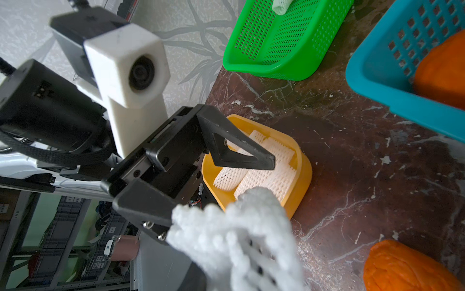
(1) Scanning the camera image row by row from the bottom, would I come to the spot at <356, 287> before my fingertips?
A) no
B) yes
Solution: B) yes
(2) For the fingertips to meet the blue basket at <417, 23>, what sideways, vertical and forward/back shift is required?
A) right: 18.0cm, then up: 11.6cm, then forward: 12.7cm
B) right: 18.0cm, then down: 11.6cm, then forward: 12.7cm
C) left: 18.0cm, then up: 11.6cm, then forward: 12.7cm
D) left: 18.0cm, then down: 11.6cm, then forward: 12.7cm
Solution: A) right: 18.0cm, then up: 11.6cm, then forward: 12.7cm
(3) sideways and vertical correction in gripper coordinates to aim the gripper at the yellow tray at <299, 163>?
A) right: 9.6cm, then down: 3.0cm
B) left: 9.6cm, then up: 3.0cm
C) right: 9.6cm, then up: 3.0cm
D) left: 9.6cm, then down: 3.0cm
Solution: A) right: 9.6cm, then down: 3.0cm
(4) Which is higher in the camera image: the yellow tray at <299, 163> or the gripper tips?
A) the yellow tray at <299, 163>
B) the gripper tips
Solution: A) the yellow tray at <299, 163>
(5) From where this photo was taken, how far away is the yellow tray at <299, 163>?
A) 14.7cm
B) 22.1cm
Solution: B) 22.1cm
